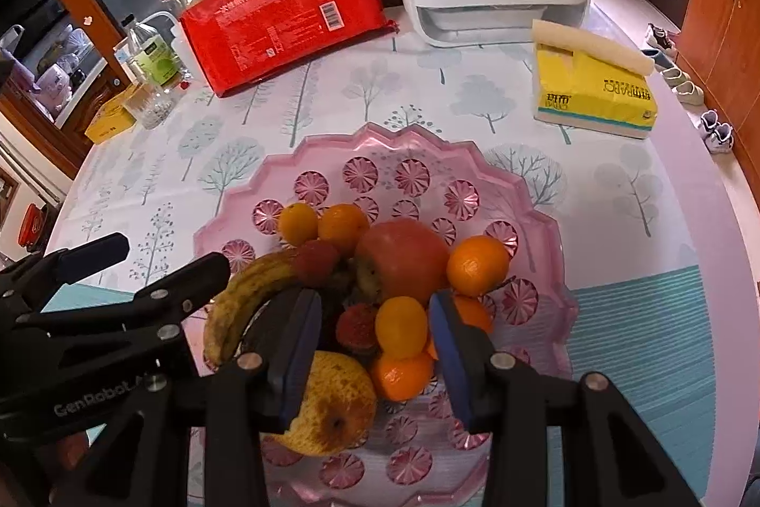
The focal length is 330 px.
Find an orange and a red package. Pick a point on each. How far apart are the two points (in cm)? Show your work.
Orange: at (478, 264), depth ≈ 18.4 cm
Red package: at (315, 0), depth ≈ 38.0 cm
Difference in the image plane ≈ 35.6 cm
Depth difference = 38.0 - 18.4 = 19.6 cm
Distance = sqrt(difference in the image plane^2 + depth difference^2) = sqrt(35.6^2 + 19.6^2) = 40.6 cm
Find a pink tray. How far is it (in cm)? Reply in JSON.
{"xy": [419, 459], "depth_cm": 15.2}
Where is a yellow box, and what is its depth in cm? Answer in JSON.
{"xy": [110, 119], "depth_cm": 52.2}
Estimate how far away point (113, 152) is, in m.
0.515
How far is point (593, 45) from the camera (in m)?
0.237
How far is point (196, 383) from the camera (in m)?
0.071
